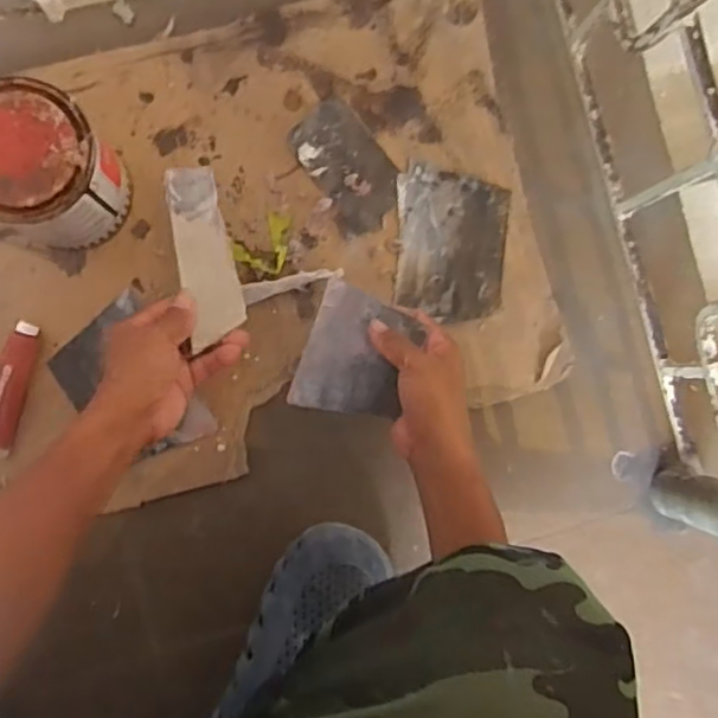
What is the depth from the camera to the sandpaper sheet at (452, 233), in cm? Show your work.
Edges: (452, 172), (452, 323)
Actual span parallel to the image plane ~ 13.8 cm
Span in pixels = 323 - 172 = 151 px
Focal length ~ 720 px
Depth = focal length * actual span / span in pixels = 720 * 13.8 / 151 = 65.8 cm
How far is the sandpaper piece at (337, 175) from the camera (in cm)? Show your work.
Edges: (310, 111), (380, 227)
Actual span parallel to the image plane ~ 12.1 cm
Span in pixels = sqrt((380 - 310)**2 + (227 - 111)**2) = 135 px
Depth = focal length * actual span / span in pixels = 720 * 12.1 / 135 = 64.5 cm
